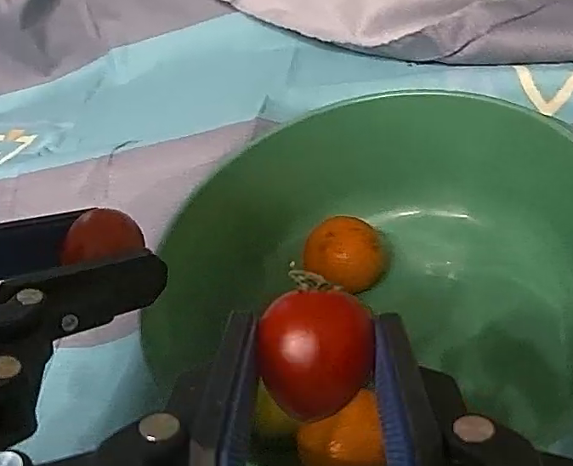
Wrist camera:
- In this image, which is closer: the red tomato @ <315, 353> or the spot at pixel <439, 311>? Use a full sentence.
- From the camera's viewpoint, the closer of the red tomato @ <315, 353> and the spot at pixel <439, 311> is the red tomato @ <315, 353>.
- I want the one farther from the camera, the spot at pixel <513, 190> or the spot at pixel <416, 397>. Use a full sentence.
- Of the spot at pixel <513, 190> and the spot at pixel <416, 397>, the camera is farther from the spot at pixel <513, 190>.
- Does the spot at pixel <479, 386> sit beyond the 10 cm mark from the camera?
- yes
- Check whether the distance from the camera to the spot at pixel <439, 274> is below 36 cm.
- yes
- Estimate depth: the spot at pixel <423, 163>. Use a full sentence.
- In camera coordinates, the spot at pixel <423, 163> has a depth of 27.3 cm.
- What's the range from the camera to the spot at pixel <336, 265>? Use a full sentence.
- The range from the camera to the spot at pixel <336, 265> is 25.9 cm.
